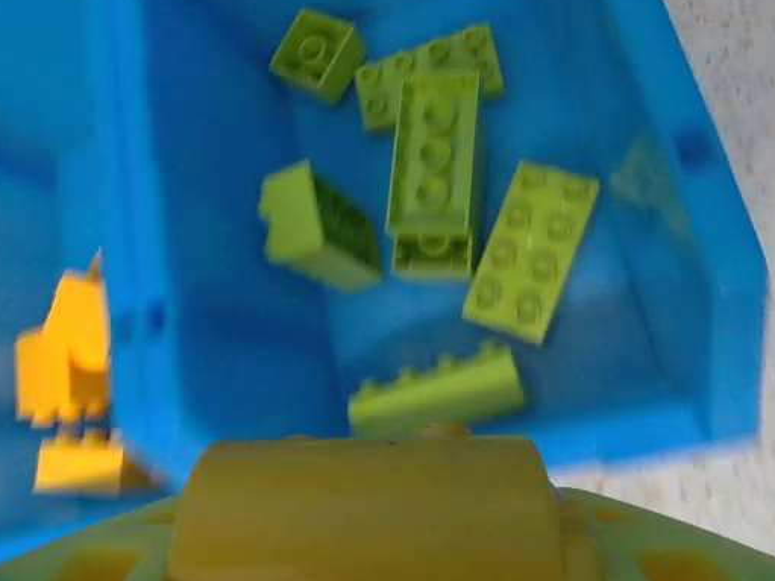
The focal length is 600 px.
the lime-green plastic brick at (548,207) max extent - 2.6 inches
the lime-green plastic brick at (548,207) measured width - 1.3 inches
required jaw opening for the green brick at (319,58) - 1.4 inches
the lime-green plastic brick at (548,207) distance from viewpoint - 8.8 inches
